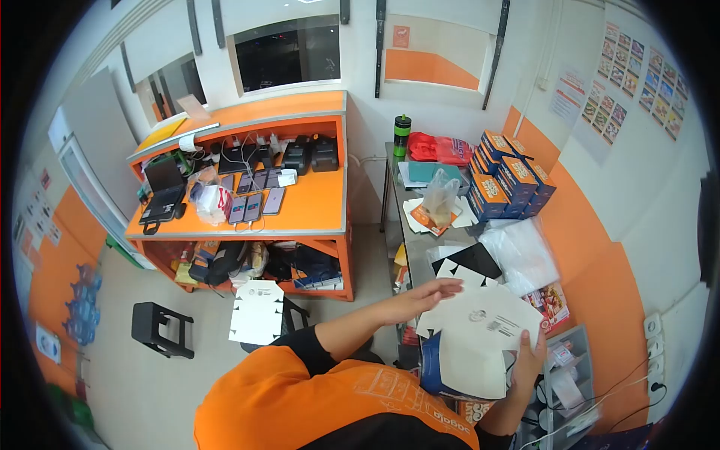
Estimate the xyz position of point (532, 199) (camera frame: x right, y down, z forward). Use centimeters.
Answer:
(75.8, -12.9, 82.2)

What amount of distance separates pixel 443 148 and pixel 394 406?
1.184 meters

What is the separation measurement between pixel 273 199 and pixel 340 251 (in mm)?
388

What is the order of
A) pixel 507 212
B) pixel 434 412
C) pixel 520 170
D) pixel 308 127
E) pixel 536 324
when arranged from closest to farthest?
pixel 434 412
pixel 536 324
pixel 520 170
pixel 507 212
pixel 308 127

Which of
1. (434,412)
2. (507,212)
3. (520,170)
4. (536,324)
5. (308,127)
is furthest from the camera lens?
(308,127)

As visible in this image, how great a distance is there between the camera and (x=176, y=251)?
129.0 cm

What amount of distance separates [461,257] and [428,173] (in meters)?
1.856

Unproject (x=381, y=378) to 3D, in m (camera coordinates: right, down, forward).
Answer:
(0.026, 0.216, 0.280)

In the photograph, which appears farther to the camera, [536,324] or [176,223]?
[176,223]

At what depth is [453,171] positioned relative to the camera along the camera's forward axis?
1.069 meters

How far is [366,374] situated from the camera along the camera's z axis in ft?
0.936

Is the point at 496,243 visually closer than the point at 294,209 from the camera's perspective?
Yes

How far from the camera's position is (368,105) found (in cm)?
113.0

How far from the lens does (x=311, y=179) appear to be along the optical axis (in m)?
1.087

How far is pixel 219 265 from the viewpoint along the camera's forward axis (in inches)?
48.39

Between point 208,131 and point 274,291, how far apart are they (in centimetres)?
87.8

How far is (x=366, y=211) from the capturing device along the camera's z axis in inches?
72.62

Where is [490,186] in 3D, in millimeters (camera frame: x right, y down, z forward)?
(559, -185, 893)

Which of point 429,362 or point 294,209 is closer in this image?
point 429,362

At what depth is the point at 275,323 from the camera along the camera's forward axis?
97.7cm

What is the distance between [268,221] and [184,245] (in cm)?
107.3

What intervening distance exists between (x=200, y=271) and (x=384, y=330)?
1.298 meters

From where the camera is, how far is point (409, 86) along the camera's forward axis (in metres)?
1.047
